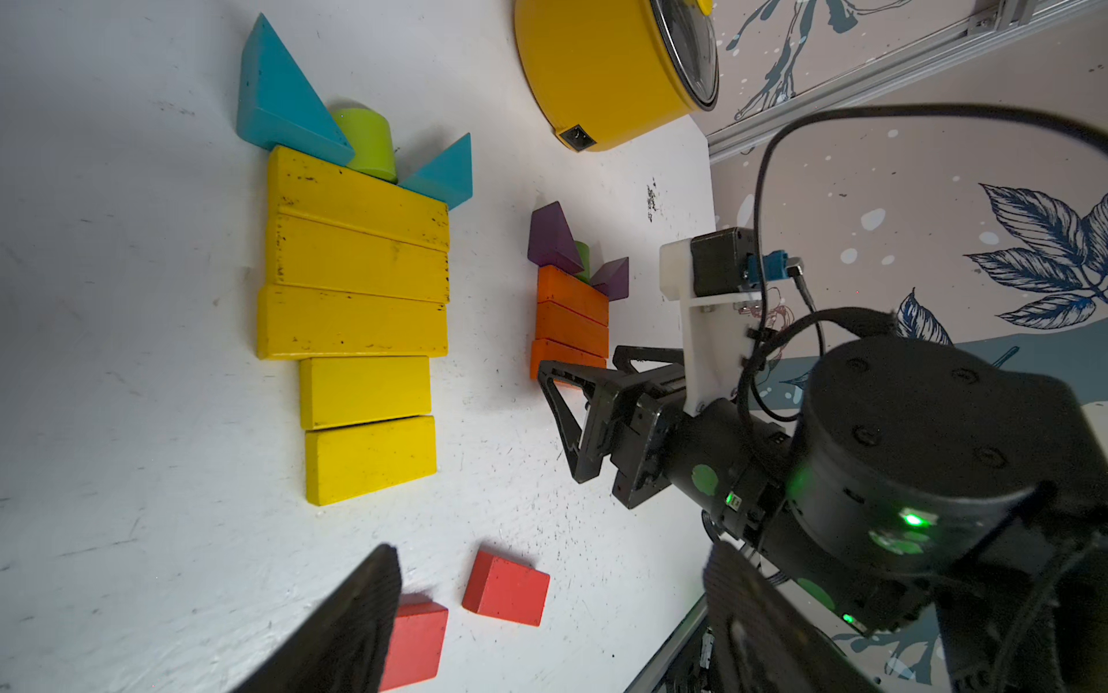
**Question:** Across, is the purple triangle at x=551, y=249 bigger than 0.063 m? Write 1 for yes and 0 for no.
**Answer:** 0

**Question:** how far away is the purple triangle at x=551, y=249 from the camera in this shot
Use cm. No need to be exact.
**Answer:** Maybe 30 cm.

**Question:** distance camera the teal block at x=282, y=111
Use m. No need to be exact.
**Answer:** That's 0.16 m.

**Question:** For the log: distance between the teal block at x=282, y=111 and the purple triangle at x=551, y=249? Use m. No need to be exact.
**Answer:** About 0.18 m.

